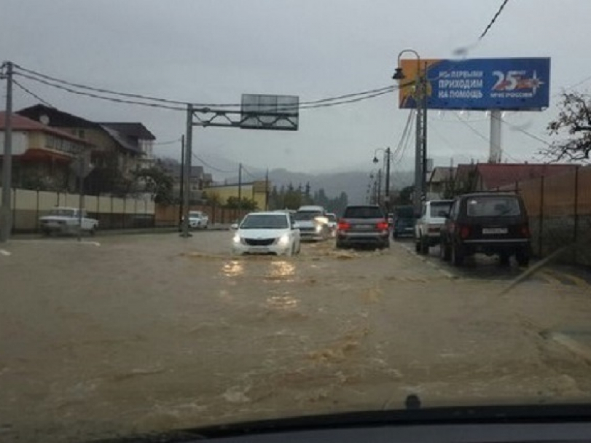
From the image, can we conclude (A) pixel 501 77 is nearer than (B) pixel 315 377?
No

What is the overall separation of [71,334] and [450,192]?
5225cm

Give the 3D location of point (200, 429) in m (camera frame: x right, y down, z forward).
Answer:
(-0.30, 0.65, 2.68)

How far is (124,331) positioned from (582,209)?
40.5 feet

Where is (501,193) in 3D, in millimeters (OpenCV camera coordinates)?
(4506, -615, 18830)

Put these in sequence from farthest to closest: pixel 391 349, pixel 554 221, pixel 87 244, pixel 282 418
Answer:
1. pixel 87 244
2. pixel 554 221
3. pixel 391 349
4. pixel 282 418

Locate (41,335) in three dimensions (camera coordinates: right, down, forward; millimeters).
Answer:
(-2911, 1309, 9876)

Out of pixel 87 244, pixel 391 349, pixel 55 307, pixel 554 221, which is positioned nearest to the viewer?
pixel 391 349

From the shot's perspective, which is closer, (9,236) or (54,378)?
(54,378)

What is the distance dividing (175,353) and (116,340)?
106cm

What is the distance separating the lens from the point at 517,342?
368 inches

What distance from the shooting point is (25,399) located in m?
6.76

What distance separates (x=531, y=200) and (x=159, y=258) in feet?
35.6

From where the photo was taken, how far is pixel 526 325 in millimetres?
10593

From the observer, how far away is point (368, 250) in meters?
28.7

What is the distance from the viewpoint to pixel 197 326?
1057cm

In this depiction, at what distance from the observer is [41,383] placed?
24.2ft

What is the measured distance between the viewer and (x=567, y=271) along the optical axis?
59.9 ft

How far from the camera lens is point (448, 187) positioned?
66.2 m

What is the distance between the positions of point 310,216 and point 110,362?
30270mm

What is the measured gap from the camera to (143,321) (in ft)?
36.1

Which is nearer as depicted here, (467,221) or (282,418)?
(282,418)

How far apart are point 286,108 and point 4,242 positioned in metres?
18.5
